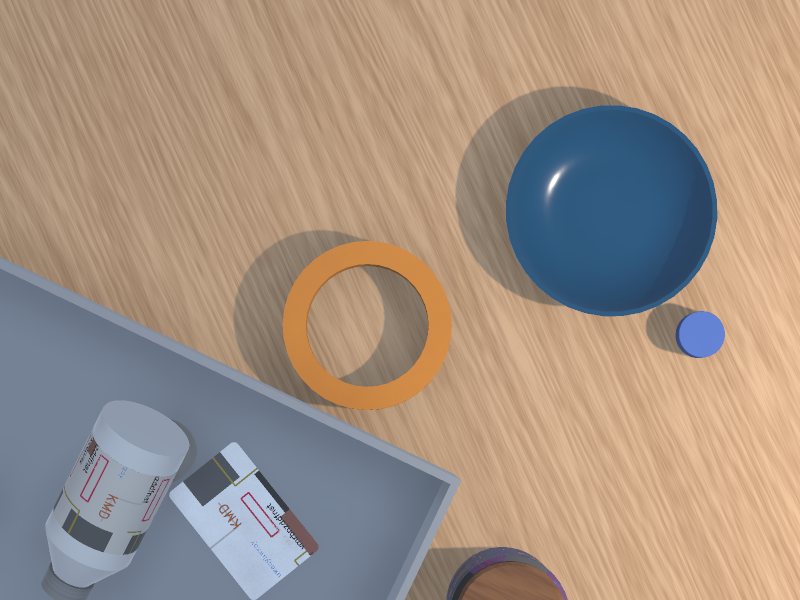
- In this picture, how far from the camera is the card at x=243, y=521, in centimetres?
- The card at x=243, y=521 sits about 190 cm away.
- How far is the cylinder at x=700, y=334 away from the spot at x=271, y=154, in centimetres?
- It's about 29 cm.
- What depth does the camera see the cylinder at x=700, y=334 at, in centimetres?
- Roughly 189 cm from the viewpoint.
